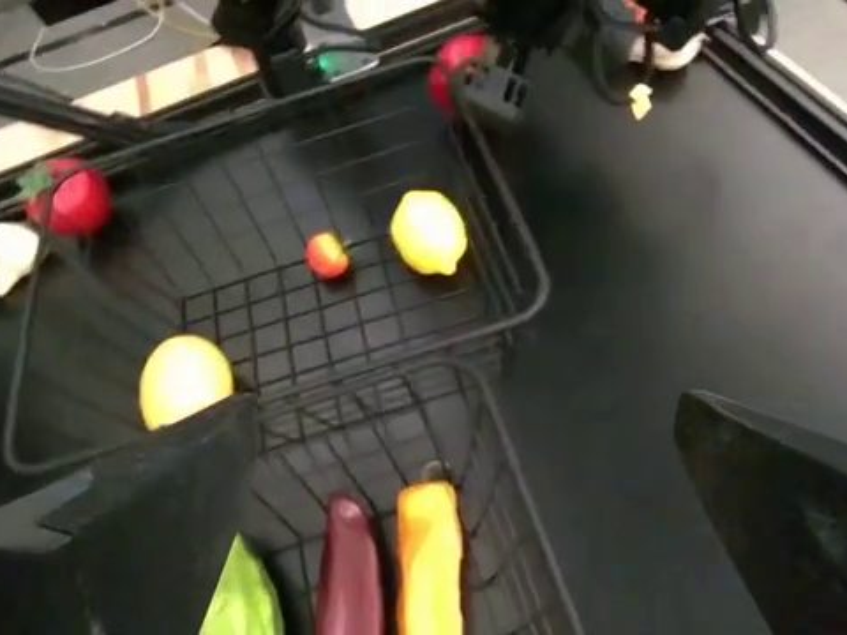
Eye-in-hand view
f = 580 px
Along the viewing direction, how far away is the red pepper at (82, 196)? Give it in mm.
502 millimetres or so.
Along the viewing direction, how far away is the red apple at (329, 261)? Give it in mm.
447 millimetres or so.
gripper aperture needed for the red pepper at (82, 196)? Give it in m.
Best guess: 0.069 metres.
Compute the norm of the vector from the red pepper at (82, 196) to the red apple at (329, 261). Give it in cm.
About 24.3 centimetres, straight-line.
